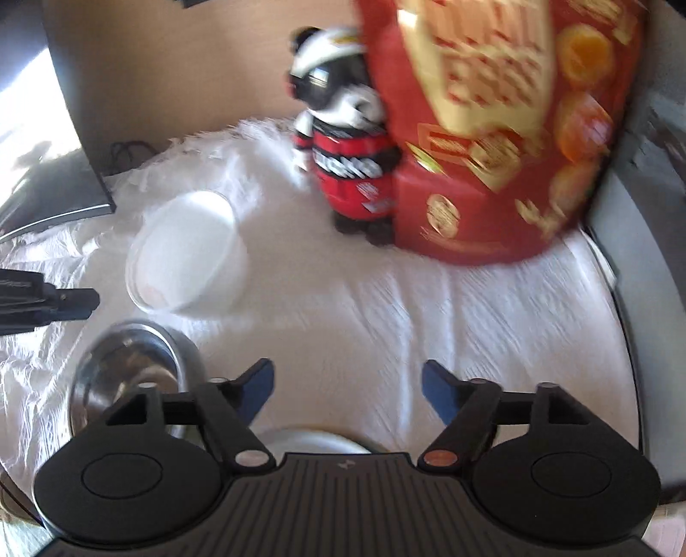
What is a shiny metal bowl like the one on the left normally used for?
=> It is normally used for holding, mixing or serving food.
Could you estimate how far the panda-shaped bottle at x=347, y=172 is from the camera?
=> 281 millimetres
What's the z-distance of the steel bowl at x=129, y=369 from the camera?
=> 291 millimetres
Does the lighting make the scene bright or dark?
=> Fairly bright
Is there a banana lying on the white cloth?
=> No, there isn't.
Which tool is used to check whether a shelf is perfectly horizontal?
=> A spirit level
